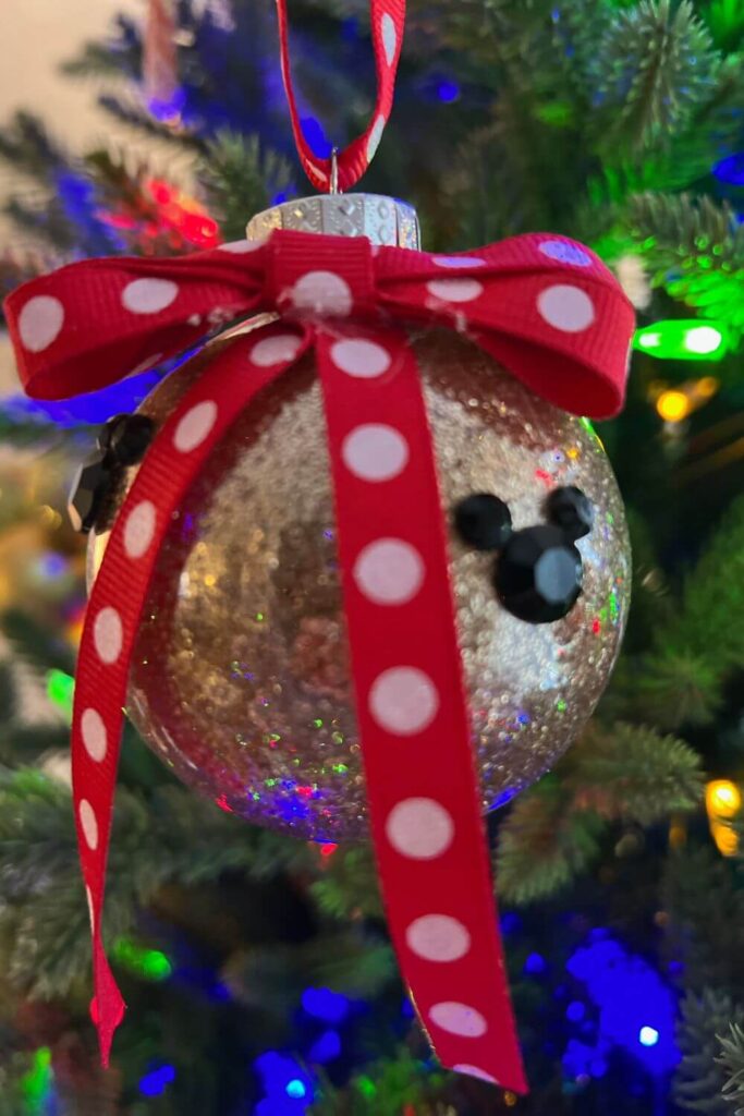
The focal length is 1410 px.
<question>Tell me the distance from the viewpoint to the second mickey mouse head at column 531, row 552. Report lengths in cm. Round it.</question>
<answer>The z-distance from the camera to the second mickey mouse head at column 531, row 552 is 18 cm.</answer>
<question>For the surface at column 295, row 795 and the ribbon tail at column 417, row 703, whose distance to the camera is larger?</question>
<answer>Between the surface at column 295, row 795 and the ribbon tail at column 417, row 703, the object deeper in the scene is the surface at column 295, row 795.</answer>
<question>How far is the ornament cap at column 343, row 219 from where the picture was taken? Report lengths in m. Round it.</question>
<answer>Along the camera's viewing axis, the ornament cap at column 343, row 219 is 0.20 m out.</answer>
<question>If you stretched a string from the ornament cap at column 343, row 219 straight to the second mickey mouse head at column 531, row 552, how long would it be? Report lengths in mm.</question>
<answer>distance from the ornament cap at column 343, row 219 to the second mickey mouse head at column 531, row 552 is roughly 58 mm</answer>
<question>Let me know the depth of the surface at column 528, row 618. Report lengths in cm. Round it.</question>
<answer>The camera sees the surface at column 528, row 618 at a depth of 19 cm.</answer>
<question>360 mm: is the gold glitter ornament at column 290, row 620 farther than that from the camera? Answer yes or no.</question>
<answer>no</answer>
